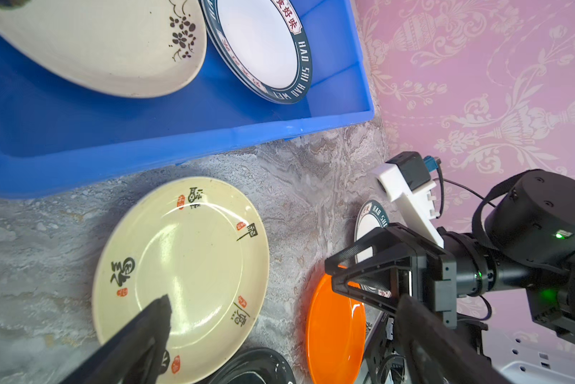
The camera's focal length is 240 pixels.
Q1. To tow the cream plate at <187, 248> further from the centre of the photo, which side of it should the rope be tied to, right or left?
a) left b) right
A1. a)

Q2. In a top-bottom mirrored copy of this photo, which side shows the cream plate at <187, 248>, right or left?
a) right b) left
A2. b)

